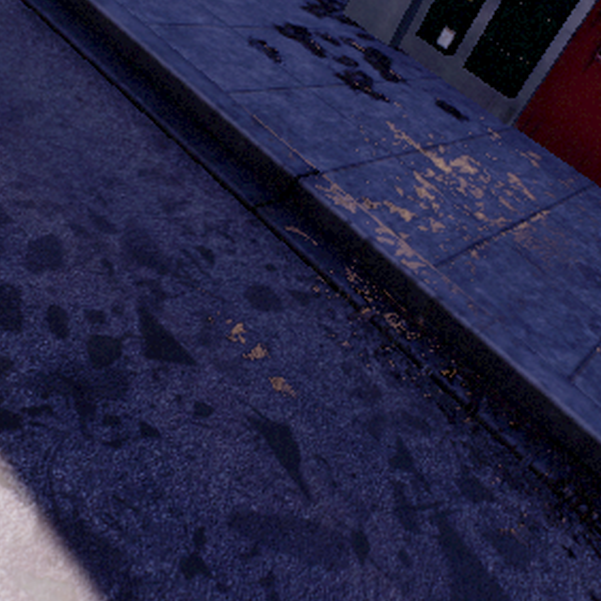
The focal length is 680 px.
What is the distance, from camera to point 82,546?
9.53 ft

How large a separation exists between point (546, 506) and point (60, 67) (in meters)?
5.07

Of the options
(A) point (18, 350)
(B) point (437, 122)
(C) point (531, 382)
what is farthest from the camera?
(B) point (437, 122)

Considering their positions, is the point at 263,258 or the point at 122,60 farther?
the point at 122,60

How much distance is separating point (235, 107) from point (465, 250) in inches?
92.5

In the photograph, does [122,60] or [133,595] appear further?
[122,60]

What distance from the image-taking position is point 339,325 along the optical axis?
475 centimetres

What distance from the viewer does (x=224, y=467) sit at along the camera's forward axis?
3495 mm

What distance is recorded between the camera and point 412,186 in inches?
248

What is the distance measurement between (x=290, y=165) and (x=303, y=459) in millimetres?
2666

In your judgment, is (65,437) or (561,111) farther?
(561,111)

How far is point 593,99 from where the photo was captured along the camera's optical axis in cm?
838

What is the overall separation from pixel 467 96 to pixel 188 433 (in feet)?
23.7

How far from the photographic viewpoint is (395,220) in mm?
5649

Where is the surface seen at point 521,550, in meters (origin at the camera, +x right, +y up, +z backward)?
(1.22, -1.38, -3.95)

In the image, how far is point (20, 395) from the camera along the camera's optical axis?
10.8ft

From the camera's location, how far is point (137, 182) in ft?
16.3

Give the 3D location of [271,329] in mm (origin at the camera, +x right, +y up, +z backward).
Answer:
(-192, -172, -4417)

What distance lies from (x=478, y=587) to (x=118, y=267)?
2.71 metres

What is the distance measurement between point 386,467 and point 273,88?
4.14 metres

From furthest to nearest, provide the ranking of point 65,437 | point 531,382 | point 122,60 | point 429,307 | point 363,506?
1. point 122,60
2. point 429,307
3. point 531,382
4. point 363,506
5. point 65,437

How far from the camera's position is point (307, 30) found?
8.48 meters

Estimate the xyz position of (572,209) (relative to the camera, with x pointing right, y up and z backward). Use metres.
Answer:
(3.00, 1.03, -7.59)
